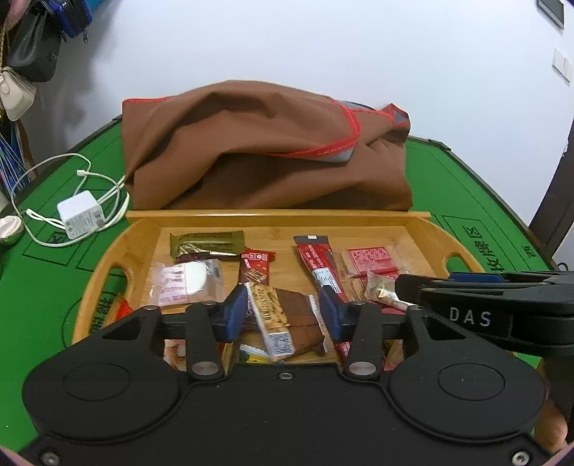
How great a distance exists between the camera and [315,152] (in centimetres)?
26.1

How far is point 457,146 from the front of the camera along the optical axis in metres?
0.725

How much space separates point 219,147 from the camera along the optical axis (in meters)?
0.235

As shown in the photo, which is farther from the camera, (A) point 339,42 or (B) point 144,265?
(A) point 339,42

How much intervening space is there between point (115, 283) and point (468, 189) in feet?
2.102

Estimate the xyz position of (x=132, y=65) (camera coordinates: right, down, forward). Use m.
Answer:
(-0.435, -0.459, 0.567)

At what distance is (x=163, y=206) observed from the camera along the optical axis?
0.274 meters

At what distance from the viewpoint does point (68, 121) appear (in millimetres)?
639

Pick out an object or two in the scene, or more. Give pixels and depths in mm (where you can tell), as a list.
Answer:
- green table (43, 286)
- brown biscuit pack (287, 319): 173 mm

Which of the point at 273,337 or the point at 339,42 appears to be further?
the point at 339,42

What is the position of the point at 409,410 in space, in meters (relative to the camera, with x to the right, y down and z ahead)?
(0.026, 0.039, 0.042)

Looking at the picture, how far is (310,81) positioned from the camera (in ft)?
2.069

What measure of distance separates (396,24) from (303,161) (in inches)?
23.35

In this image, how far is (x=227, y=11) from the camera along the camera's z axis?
1.656ft

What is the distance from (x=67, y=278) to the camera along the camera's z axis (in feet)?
0.682

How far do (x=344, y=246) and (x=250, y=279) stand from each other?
0.116 meters

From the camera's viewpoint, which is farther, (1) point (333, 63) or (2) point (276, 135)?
(1) point (333, 63)

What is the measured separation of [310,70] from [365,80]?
152mm
